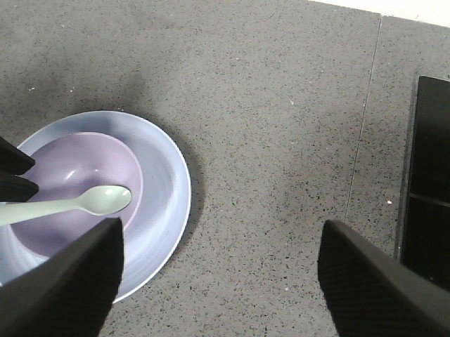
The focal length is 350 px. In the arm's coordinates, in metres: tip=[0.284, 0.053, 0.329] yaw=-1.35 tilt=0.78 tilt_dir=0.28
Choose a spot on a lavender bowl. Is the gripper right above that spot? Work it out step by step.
Lavender bowl: pixel (79, 161)
Going straight down, the gripper lands at: (233, 286)
Offset right in the picture ≈ -0.182 m
Offset up in the picture ≈ 0.138 m
Picture right, in the arm's axes = (cos(yaw), sin(yaw)) = (cos(-1.35), sin(-1.35)) = (0.219, -0.976)
Picture up, in the arm's axes = (-sin(yaw), cos(yaw)) = (0.976, 0.219)
Move = offset right × picture right + offset up × picture up = -0.182 × (0.219, -0.976) + 0.138 × (0.976, 0.219) = (0.095, 0.208) m
Target = tip + move = (0.284, 0.053) + (0.095, 0.208) = (0.379, 0.261) m
Length of the move = √(0.095² + 0.208²) = 0.229 m
Lined up (within 0.02 m)? 0.229 ≥ 0.02, so no
